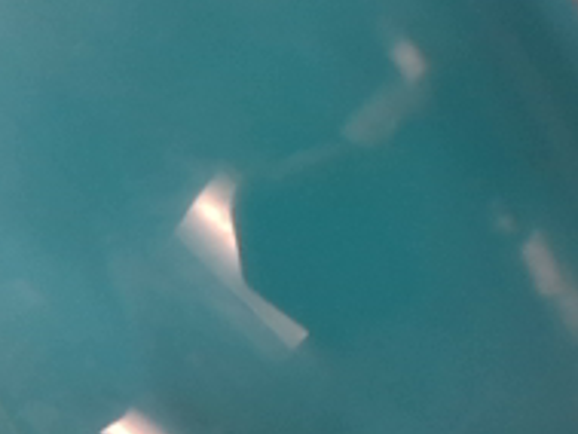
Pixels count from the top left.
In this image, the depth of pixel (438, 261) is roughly 8.3 cm.
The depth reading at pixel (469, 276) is 8.2 cm.
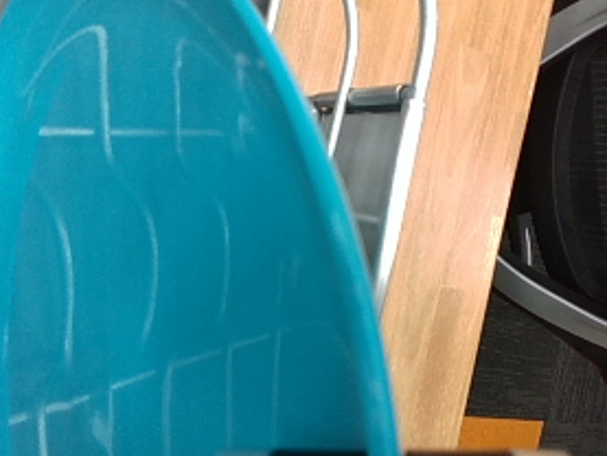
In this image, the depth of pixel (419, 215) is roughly 34.7 cm.
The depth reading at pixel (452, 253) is 36.1 cm.
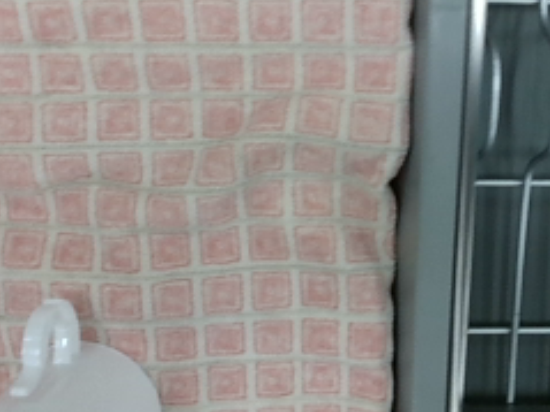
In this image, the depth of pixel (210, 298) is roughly 32.2 cm.
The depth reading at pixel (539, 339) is 39.7 cm.
